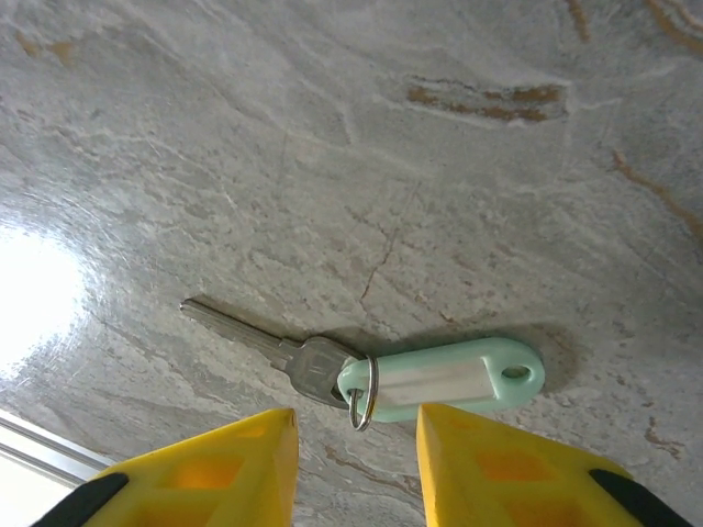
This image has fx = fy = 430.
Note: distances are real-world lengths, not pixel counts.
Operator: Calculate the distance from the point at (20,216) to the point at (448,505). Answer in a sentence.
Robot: The Euclidean distance from the point at (20,216) to the point at (448,505) measures 11.9 cm.
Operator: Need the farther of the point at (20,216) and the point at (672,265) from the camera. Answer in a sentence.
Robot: From the camera's viewpoint, the farther of the point at (20,216) and the point at (672,265) is the point at (20,216).
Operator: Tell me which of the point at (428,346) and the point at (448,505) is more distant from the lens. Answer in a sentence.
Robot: When the point at (428,346) and the point at (448,505) are compared by camera distance, the farther is the point at (428,346).
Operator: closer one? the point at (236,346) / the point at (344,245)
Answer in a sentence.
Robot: Between the point at (236,346) and the point at (344,245), the one that comes first in depth is the point at (344,245).
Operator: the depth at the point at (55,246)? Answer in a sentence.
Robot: The scene depth at the point at (55,246) is 11.2 cm.
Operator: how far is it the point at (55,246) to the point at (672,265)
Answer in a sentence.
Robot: A string stretched from the point at (55,246) to the point at (672,265) would measure 13.9 cm.
